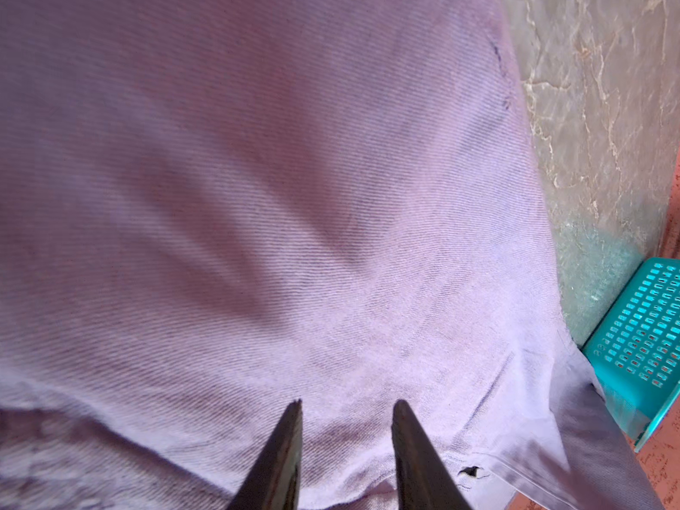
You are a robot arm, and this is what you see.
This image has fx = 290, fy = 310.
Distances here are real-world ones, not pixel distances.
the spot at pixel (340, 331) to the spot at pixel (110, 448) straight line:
0.086 m.
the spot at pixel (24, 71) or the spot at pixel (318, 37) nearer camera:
The spot at pixel (24, 71).
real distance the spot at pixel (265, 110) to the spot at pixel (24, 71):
0.052 m.
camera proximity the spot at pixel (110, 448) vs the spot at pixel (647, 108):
The spot at pixel (110, 448).
